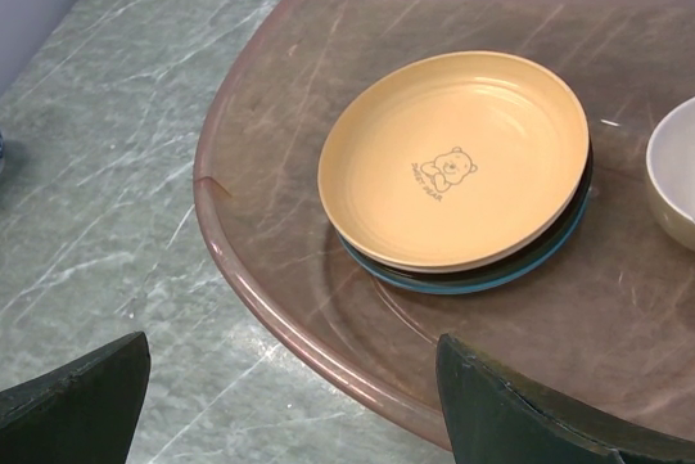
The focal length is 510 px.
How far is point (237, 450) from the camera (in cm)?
40.5
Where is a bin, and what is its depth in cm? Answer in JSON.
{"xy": [260, 287], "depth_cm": 26.6}
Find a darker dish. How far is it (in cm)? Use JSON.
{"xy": [454, 287], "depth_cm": 36.8}
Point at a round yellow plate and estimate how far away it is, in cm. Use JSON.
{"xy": [454, 160], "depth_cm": 40.1}
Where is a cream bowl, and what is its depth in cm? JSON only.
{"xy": [682, 171], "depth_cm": 32.1}
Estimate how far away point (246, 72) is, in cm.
35.6
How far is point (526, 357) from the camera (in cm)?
35.7
